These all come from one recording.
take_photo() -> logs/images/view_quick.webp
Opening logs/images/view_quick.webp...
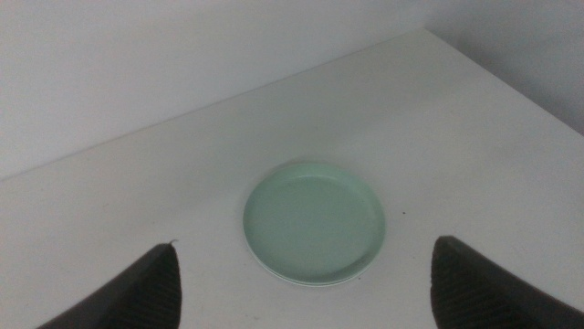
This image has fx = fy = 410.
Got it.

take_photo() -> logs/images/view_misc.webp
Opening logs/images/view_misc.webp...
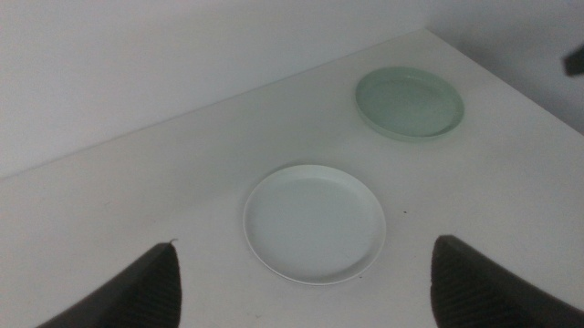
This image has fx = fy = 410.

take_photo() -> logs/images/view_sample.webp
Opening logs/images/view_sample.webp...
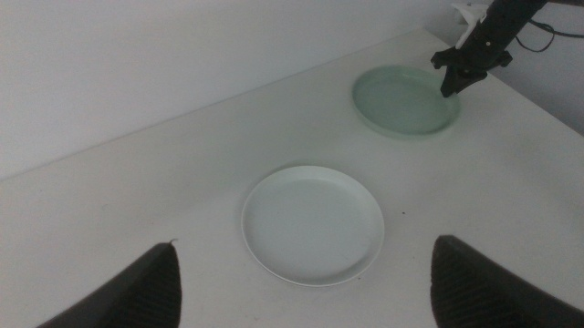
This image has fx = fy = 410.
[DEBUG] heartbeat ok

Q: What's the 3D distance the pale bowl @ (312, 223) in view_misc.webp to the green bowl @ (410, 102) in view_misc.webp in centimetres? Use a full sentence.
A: As the crow flies, the pale bowl @ (312, 223) in view_misc.webp to the green bowl @ (410, 102) in view_misc.webp is 30.7 cm.
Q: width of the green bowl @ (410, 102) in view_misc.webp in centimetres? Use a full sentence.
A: The green bowl @ (410, 102) in view_misc.webp has a width of 18.0 cm.
